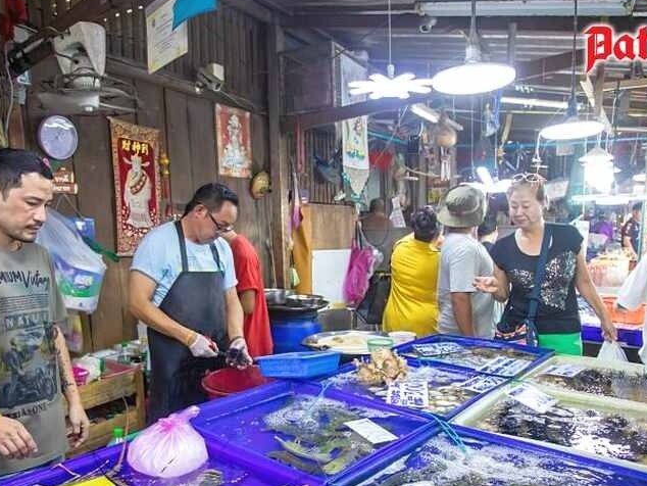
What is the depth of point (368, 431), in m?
1.892
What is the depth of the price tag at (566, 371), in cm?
276.0
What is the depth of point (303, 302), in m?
4.660
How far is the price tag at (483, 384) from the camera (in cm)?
245.6
